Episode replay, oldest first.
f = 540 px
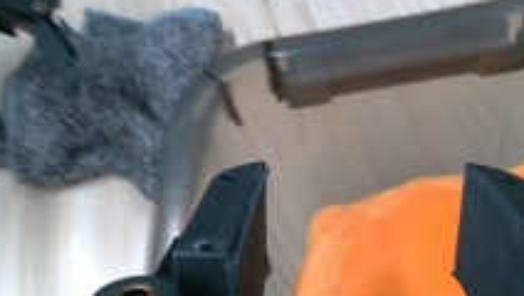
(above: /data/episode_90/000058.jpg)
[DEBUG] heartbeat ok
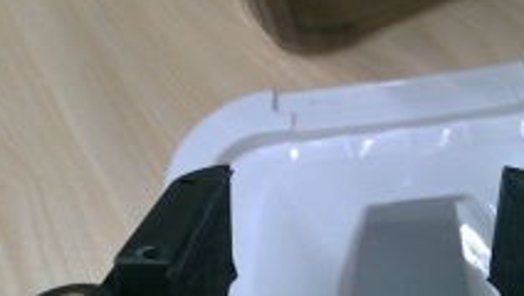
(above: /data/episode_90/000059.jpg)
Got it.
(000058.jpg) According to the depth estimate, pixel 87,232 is 32.6cm from the camera.
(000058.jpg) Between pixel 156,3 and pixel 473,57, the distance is 31.6cm.
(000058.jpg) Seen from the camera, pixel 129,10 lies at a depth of 45.2cm.
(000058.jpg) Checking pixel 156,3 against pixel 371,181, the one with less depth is pixel 371,181.
